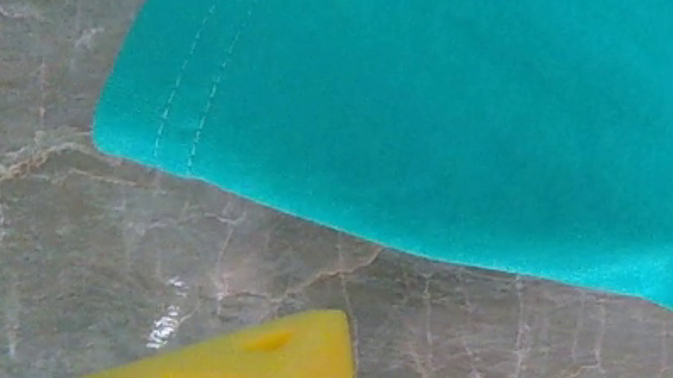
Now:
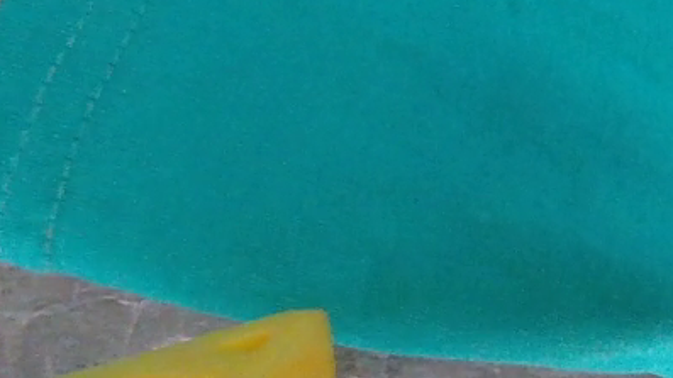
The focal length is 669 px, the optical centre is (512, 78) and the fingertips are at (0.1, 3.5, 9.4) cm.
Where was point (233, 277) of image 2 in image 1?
[325, 186]
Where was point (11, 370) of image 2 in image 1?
[128, 271]
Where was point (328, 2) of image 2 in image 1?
out of view
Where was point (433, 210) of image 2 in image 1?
[477, 144]
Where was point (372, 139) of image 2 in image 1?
[432, 88]
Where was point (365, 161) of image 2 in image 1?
[425, 105]
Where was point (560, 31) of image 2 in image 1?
[580, 12]
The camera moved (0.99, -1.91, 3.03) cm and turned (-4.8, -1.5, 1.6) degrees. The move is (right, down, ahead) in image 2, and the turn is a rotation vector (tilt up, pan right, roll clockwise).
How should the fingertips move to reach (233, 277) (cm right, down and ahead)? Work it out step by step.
Match in image 1: (325, 186)
Lens distortion: small
Without the rotation = (325, 186) rotated by (4.8, 1.5, -1.6) degrees = (348, 133)
Shift in y = 133 - 277 = -144 px
Pixels from centre = 133 - 78 = 55 px
Depth = (focal length * move down - pixels from centre * move ahead) / shift = (669 * (-1.91) - 55 * 3.03) / (-144) = (-1277.79 - 166.65) / (-144) = -1444.44 / (-144) = 10.0 cm
Right of the camera = (x - centre x) * depth / focal length = (233 - 512) * 10.0 / 669 = -4.2 cm
Down from the camera = (y - centre y) * depth / focal length = (277 - 78) * 10.0 / 669 = 3.0 cm
Offset = (right, down, depth) - fingertips = (-4.2, 3.0, 10.0) - (0.1, 3.5, 9.4) = (-4.3, -0.5, 0.6) cm
Between the fingers? maybe
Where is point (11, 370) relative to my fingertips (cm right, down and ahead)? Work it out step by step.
Match in image 1: (128, 271)
Lens distortion: small
Without the rotation = (128, 271) rotated by (4.8, 1.5, -1.6) degrees = (163, 219)
Shift in x = 163 - 11 = 152 px
Pixels from centre = 163 - 512 = -349 px
Depth = (focal length * move right - pixels from centre * move ahead) / shift = (669 * 0.99 - (-349) * 3.03) / 152 = (662.31 - (-1057.47)) / 152 = 1719.78 / 152 = 11.3 cm
Right of the camera ~ -8.6 cm
Down from the camera ~ 5.0 cm
Offset = (right, down, depth) - fingertips = (-8.6, 5.0, 11.3) - (0.1, 3.5, 9.4) = (-8.7, 1.5, 1.9) cm
Between the fingers? no
